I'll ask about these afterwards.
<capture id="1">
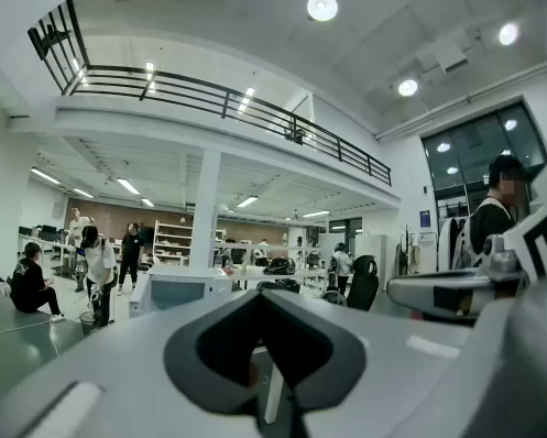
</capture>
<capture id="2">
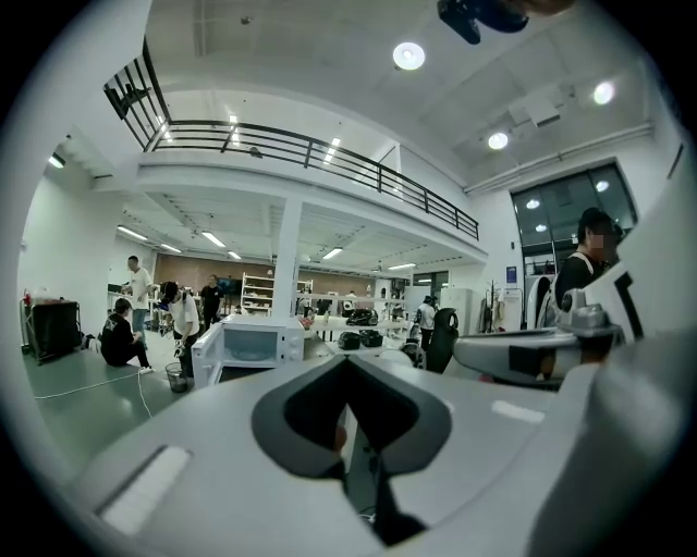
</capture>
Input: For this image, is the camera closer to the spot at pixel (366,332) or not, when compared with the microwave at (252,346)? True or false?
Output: false
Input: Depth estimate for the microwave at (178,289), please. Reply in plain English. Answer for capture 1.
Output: The depth of the microwave at (178,289) is 0.8 m.
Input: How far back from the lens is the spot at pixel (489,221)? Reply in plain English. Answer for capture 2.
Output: The camera sees the spot at pixel (489,221) at a depth of 3.7 m.
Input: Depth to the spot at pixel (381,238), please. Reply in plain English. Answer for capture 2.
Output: From where the picture was taken, the spot at pixel (381,238) is about 3.6 m away.
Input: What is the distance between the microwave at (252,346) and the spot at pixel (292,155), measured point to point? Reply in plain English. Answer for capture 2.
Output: A string stretched from the microwave at (252,346) to the spot at pixel (292,155) would measure 2.5 m.
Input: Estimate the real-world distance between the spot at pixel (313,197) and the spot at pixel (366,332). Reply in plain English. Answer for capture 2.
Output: The estimated distance from the spot at pixel (366,332) to the spot at pixel (313,197) is 2.2 m.
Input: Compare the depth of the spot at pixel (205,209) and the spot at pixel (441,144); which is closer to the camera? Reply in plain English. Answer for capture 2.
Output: Between the spot at pixel (441,144) and the spot at pixel (205,209), the nearer to the camera turns out to be the spot at pixel (205,209).
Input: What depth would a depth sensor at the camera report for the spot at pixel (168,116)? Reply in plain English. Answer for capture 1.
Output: From the lens, the spot at pixel (168,116) is about 1.5 m away.
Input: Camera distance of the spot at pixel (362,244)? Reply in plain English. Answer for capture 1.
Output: The distance between the camera and the spot at pixel (362,244) comes out to 4.9 m.
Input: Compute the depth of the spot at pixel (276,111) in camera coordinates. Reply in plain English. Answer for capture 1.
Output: The depth of the spot at pixel (276,111) is 2.8 m.
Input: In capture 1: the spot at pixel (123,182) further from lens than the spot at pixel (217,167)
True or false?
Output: true
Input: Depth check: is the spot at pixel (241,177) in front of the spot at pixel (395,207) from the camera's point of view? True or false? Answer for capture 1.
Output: true
